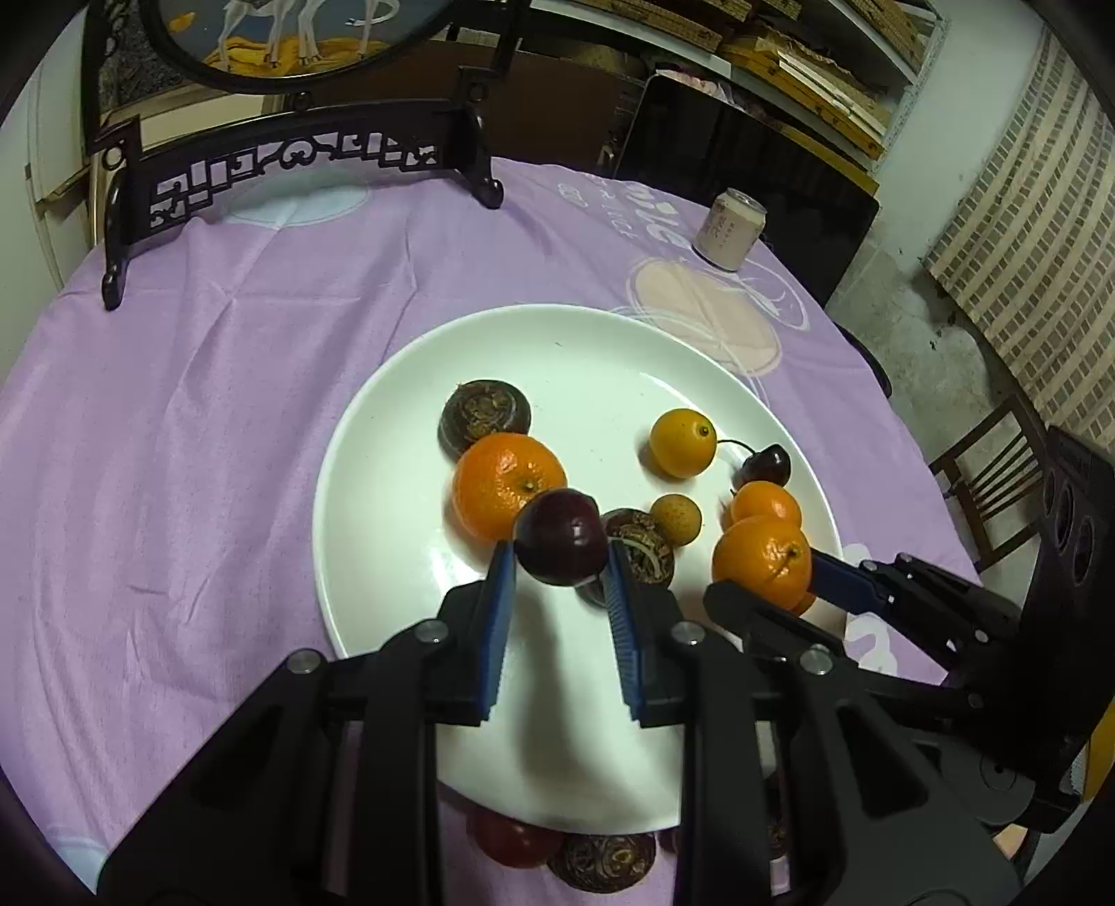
The span of the dark cherry at (562, 535) from edge to edge is 25 mm.
Comparing the white plate at (363, 447) with the dark cherry at (562, 535), the object at greater depth is the white plate.
The direct distance between the dark cherry at (562, 535) and the white plate at (363, 447) works out to 95 mm.
